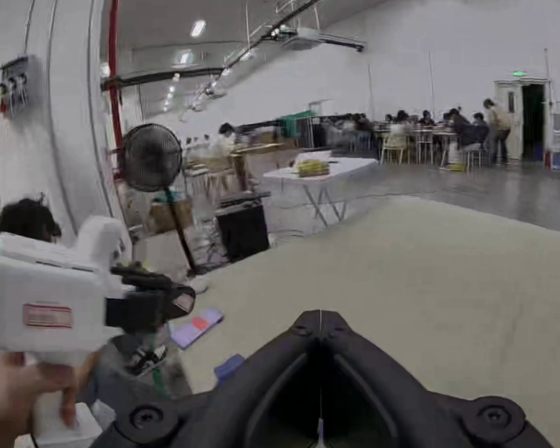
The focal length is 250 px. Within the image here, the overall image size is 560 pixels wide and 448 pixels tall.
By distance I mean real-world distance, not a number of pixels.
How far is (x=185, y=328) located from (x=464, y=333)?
0.76 m

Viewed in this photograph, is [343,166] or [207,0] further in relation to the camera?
[207,0]

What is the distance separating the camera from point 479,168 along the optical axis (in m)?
3.95

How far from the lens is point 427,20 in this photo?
190.93 inches

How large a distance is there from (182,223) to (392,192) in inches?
110.60

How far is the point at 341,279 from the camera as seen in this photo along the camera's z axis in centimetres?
80.7

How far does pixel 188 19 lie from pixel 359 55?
6041 mm

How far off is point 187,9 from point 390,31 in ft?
21.07

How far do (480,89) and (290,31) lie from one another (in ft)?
17.37

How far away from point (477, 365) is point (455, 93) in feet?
25.01

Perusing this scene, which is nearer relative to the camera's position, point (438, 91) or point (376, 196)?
point (376, 196)

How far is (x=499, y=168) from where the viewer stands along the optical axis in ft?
12.77

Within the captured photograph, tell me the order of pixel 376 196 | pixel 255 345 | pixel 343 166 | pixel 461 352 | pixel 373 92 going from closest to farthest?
pixel 461 352 → pixel 255 345 → pixel 343 166 → pixel 376 196 → pixel 373 92

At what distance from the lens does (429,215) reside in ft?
3.77

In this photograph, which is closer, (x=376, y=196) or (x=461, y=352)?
(x=461, y=352)

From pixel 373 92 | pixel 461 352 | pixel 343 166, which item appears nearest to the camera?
pixel 461 352

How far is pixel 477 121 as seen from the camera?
360.7 cm

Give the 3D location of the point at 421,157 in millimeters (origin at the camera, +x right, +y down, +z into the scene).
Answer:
(3279, -1556, 5124)

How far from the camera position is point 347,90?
27.739 feet

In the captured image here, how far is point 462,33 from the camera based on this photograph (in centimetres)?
421.6

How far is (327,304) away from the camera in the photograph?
2.325 feet

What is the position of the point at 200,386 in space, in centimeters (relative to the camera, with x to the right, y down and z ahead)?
(-19.8, 37.4, 49.9)

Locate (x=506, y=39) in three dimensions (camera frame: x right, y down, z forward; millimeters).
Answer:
(5410, -4605, 3285)
